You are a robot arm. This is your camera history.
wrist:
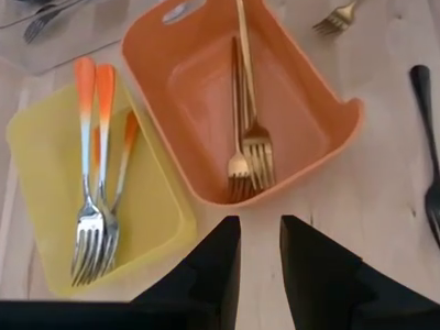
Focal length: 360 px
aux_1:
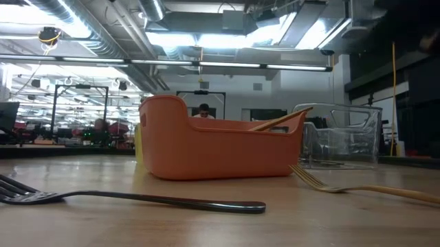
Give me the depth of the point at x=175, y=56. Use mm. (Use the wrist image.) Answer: 382 millimeters
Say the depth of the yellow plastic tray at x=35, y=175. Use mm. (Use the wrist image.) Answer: 348 millimeters
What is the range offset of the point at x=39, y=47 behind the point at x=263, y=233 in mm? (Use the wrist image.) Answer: 126 millimeters
